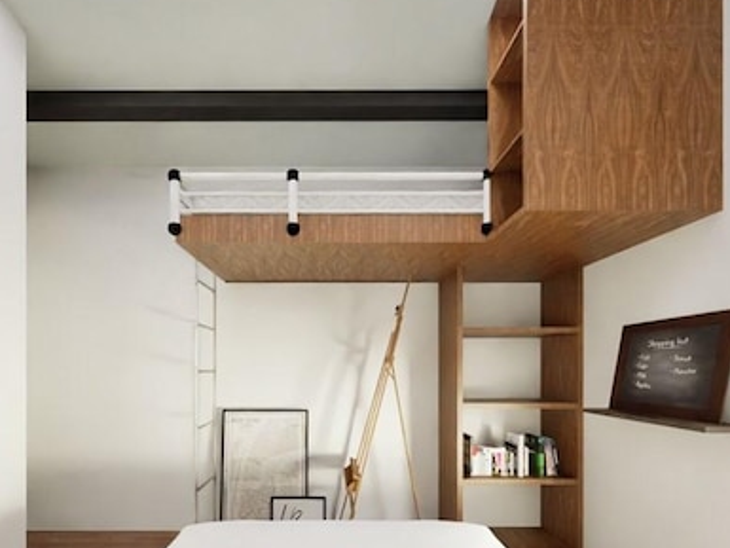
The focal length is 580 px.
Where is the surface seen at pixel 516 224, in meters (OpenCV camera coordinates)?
(0.66, -0.21, 2.59)

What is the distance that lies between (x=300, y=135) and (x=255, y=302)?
1.31m

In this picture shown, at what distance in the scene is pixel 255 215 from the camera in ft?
9.28

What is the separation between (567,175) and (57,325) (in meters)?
3.73

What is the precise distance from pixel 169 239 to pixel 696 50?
341cm

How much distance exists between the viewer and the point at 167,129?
3.84 meters

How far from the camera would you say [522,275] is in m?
4.14

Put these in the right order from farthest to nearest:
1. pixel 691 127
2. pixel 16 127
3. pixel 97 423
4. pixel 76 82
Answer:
pixel 97 423 > pixel 76 82 > pixel 16 127 > pixel 691 127

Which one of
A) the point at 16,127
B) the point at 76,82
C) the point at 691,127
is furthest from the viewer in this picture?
the point at 76,82

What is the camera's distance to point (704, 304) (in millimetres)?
2496

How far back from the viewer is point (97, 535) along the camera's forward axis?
155 inches

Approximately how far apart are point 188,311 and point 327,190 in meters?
1.81

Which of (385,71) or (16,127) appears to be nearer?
(16,127)

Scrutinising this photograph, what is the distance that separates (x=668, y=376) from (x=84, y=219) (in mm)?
3966

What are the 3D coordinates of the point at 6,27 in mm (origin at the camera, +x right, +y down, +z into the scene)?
(-1755, -1198, 2777)

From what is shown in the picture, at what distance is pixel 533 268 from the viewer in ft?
12.4

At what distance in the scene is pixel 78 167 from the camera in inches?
171

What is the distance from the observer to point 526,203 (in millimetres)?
2344

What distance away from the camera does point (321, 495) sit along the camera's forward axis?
4242 mm

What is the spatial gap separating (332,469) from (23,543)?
213cm

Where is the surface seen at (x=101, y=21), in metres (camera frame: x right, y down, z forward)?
(-1.33, -1.26, 2.88)

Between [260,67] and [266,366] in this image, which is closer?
[260,67]
